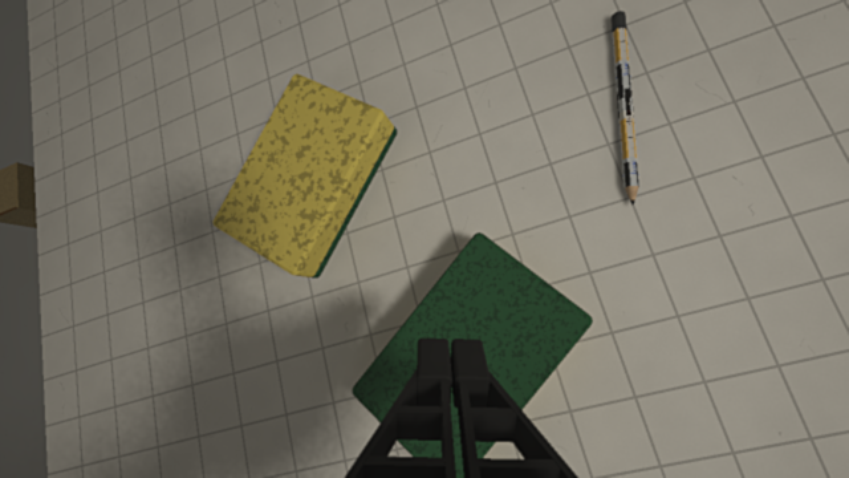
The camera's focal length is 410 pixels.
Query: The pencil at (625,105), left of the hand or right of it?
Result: Confirmed: right.
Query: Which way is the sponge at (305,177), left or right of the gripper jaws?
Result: The answer is left.
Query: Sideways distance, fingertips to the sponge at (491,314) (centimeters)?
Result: 2.4 centimeters to the right.
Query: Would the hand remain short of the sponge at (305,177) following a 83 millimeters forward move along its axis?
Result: yes
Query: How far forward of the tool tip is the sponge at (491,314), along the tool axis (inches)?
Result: The sponge at (491,314) is 2.3 inches ahead.
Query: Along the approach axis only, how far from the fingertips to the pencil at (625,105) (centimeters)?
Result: 11.3 centimeters ahead.
